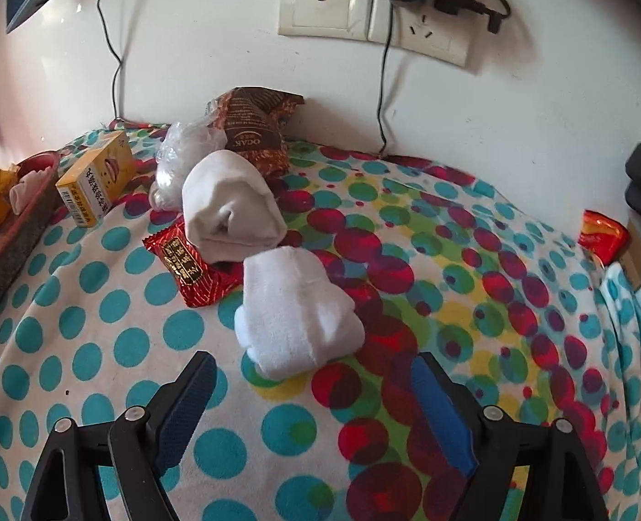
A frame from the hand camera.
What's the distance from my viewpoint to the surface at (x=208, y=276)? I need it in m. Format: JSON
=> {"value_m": 0.14}
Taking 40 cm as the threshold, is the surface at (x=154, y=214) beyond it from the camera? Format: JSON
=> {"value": false}
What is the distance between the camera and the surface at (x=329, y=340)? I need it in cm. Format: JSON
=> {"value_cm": 10}
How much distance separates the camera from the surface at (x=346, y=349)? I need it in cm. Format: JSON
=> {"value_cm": 11}
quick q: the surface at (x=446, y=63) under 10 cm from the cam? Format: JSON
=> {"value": false}
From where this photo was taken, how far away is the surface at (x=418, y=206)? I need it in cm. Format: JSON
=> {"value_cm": 22}
